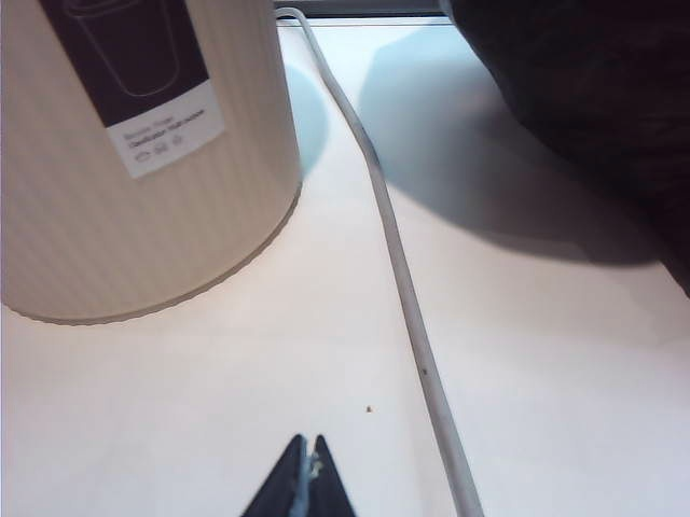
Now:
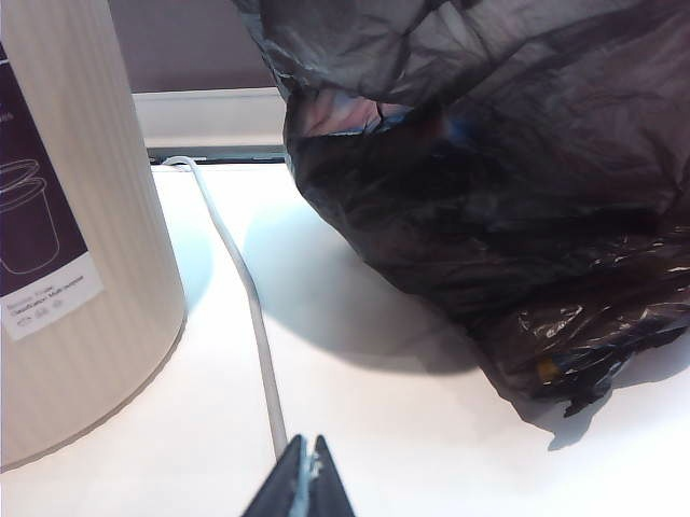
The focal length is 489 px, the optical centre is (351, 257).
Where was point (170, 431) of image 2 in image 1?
[291, 296]
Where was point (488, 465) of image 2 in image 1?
[674, 375]
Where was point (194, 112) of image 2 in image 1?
out of view
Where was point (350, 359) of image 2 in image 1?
[492, 239]
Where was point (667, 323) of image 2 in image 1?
out of view
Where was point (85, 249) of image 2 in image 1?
[206, 75]
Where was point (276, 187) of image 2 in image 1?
[390, 46]
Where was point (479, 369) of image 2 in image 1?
[659, 264]
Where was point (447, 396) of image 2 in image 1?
[618, 291]
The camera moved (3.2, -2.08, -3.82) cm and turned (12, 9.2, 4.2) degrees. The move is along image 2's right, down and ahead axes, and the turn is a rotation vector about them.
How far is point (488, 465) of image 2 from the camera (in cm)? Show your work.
Same point in image 1: (674, 375)
Lens distortion: small
Corrected for the turn = (674, 375) rotated by (-12, -9.2, -4.2) degrees = (599, 453)
Parallax in x = 599 - 488 = 111 px
Pixels from centre = 599 - 351 = 248 px
Depth = (focal length · move right - pixels from centre · move ahead) / parallax = (489 · 3.2 - 248 · (-3.82)) / 111 = (1564.8 - (-947.36)) / 111 = 2512.16 / 111 = 22.6 cm
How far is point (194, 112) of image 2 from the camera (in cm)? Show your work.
Same point in image 1: out of view, so can't triangulate
Estimated depth ≈ 59.9 cm
